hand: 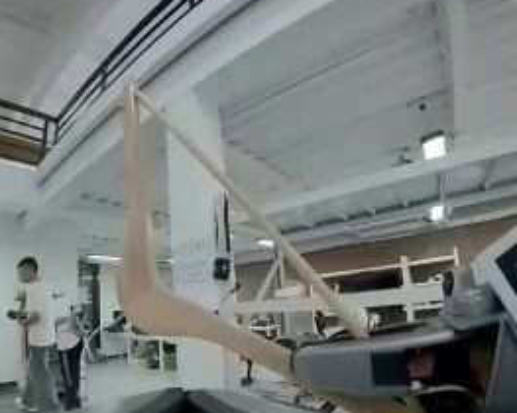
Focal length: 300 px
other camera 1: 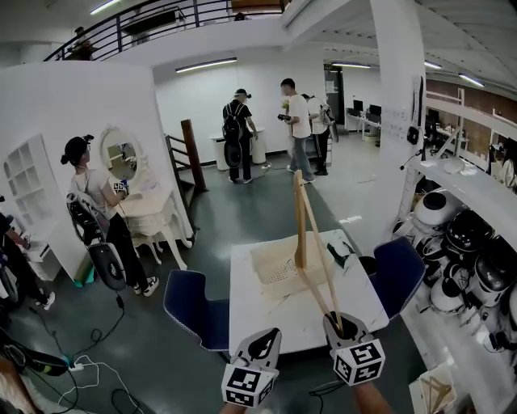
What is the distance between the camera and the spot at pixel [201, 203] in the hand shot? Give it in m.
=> 1.5 m
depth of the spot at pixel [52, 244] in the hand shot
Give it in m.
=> 4.0 m
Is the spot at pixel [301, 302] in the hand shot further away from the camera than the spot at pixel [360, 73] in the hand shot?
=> no
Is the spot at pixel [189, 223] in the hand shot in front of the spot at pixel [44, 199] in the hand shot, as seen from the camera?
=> yes
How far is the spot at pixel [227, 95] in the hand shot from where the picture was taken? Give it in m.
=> 1.8 m
